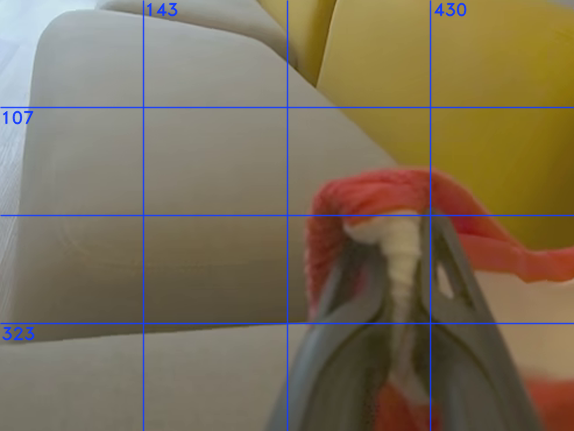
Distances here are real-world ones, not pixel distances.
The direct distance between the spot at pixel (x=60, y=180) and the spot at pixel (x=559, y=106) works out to 654 mm.
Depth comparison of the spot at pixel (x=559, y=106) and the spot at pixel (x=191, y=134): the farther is the spot at pixel (x=191, y=134).
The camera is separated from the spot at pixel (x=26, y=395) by 419 mm.
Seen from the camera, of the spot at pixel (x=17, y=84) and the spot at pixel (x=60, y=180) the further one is the spot at pixel (x=17, y=84).
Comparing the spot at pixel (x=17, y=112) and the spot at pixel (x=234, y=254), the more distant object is the spot at pixel (x=17, y=112).
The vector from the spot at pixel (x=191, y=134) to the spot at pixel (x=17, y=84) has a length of 1216 mm.
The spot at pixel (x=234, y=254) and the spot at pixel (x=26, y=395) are 288 mm apart.
